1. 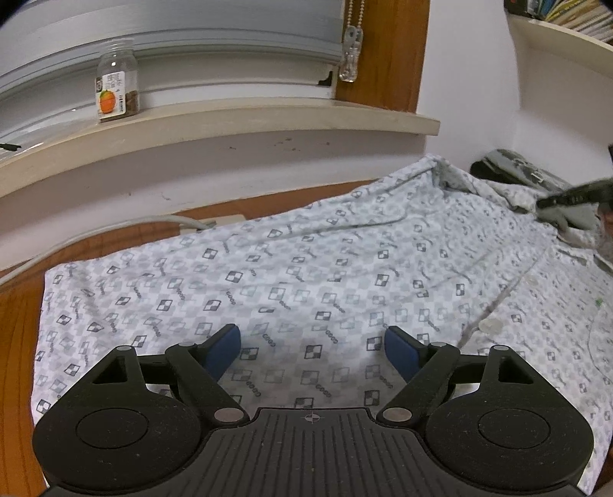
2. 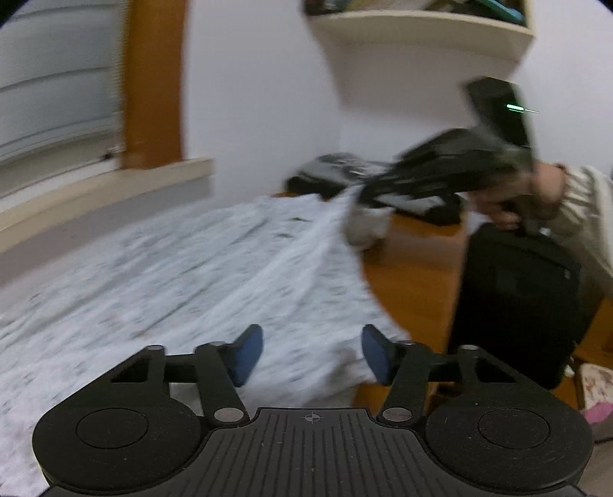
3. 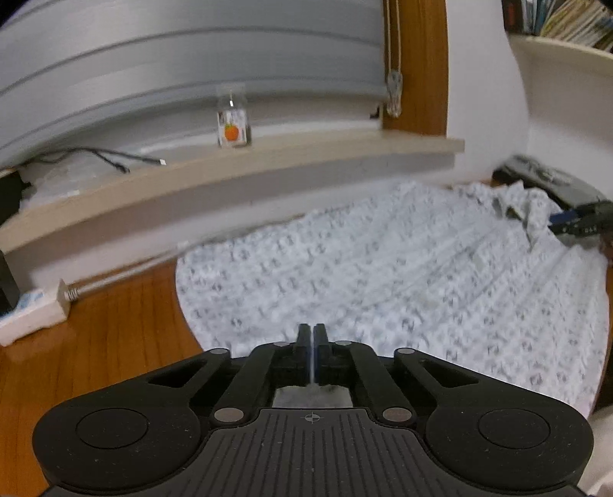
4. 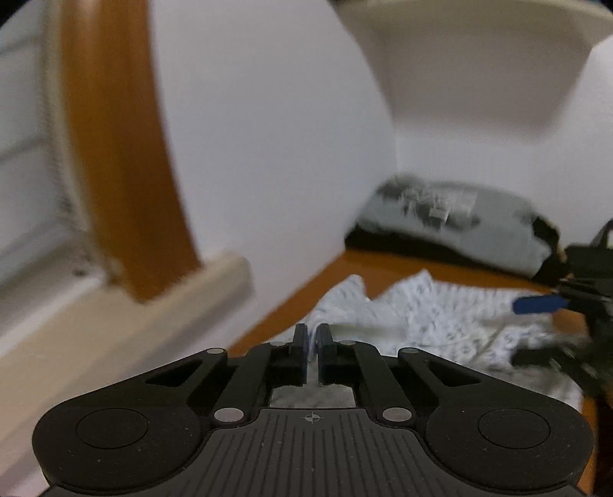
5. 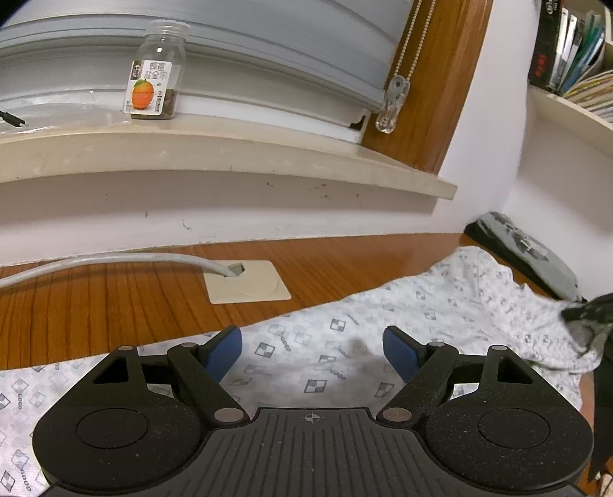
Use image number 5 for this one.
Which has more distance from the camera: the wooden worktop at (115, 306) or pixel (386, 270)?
pixel (386, 270)
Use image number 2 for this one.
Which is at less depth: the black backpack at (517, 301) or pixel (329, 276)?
pixel (329, 276)
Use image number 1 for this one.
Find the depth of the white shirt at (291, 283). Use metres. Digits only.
0.202
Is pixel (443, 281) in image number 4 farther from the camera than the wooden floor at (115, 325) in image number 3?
yes
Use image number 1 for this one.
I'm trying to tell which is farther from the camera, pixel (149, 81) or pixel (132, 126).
pixel (149, 81)
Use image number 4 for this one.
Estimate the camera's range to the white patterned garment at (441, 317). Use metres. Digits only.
0.313
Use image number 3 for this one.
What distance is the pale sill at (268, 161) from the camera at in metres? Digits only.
0.323
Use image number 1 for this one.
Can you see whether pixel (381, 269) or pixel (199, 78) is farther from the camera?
pixel (199, 78)
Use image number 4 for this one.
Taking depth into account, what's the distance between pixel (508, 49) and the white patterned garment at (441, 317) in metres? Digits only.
0.614
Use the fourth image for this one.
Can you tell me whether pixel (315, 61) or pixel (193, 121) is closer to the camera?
pixel (193, 121)
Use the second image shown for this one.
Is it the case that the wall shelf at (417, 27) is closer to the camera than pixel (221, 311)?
no
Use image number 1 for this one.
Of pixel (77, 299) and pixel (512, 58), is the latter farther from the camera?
yes
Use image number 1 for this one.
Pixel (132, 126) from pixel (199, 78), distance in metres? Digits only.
0.168
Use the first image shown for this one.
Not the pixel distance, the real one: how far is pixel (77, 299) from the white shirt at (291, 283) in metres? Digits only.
0.169
